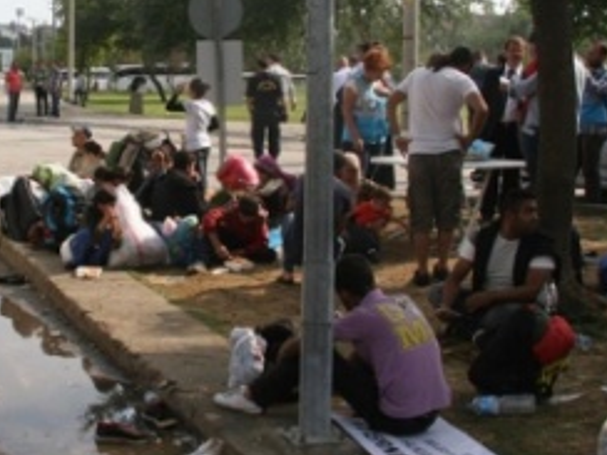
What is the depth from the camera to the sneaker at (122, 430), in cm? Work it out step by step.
Edge pixels: (95, 430), (150, 436)
Physical span parallel to the image plane ≈ 27.8 cm
Apparent span = √((150 − 95)² + (436 − 430)²) = 55 px
Focal length ≈ 1220 px
Distance from the camera = focal length × physical span ÷ apparent span = 1220 × 27.8 ÷ 55 = 616.7 cm
